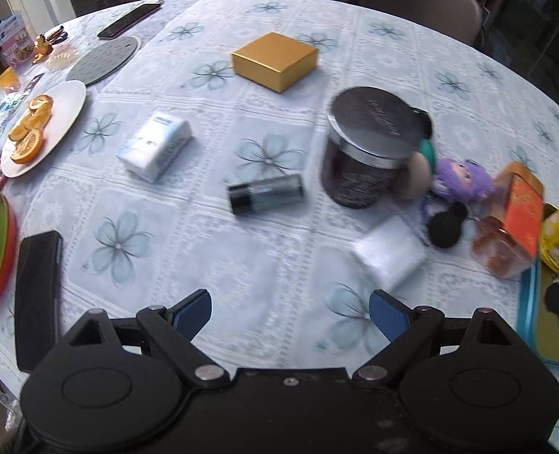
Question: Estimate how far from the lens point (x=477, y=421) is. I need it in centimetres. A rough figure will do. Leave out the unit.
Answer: 3

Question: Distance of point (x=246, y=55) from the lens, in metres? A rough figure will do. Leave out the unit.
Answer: 0.32

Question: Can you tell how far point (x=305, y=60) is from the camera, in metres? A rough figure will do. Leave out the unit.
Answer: 0.32

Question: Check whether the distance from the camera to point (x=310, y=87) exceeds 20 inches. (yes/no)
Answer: no

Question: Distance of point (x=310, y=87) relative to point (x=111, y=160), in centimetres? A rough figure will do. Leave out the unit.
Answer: 27

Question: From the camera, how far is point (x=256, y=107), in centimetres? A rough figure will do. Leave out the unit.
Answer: 32

